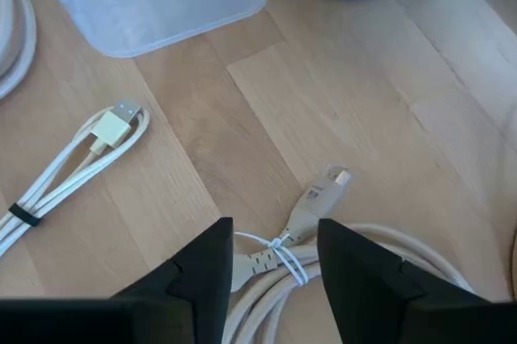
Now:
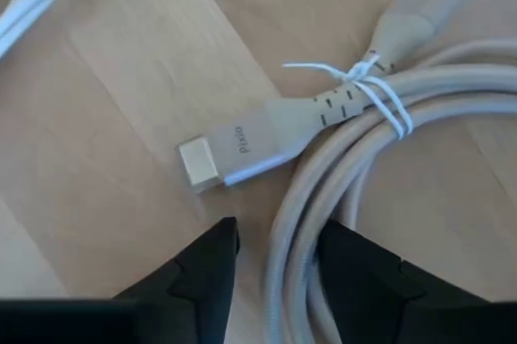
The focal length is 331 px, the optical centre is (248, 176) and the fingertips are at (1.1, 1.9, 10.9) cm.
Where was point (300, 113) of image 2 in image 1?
[241, 263]
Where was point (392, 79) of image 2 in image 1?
[295, 249]
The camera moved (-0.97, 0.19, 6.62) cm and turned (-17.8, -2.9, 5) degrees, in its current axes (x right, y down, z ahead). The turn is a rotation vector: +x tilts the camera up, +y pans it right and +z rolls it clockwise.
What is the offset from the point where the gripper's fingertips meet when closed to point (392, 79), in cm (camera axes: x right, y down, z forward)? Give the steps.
Match in image 1: (295, 249)
Lens distortion: small
Corrected for the turn = (295, 249) rotated by (17.8, 2.9, -5) degrees = (313, 140)
Shift in x = 313 - 392 = -79 px
Pixels from centre = 313 - 248 = 65 px
Depth = (focal length * move right - pixels from centre * move ahead) / shift = (331 * (-0.97) - 65 * 6.62) / (-79) = (-321.07 - 430.3) / (-79) = -751.37 / (-79) = 9.5 cm
Right of the camera = (x - centre x) * depth / focal length = (392 - 248) * 9.5 / 331 = 4.1 cm
Down from the camera = (y - centre y) * depth / focal length = (79 - 176) * 9.5 / 331 = -2.8 cm
Offset = (right, down, depth) - fingertips = (4.1, -2.8, 9.5) - (1.1, 1.9, 10.9) = (3.0, -4.7, -1.4) cm
Between the fingers? no
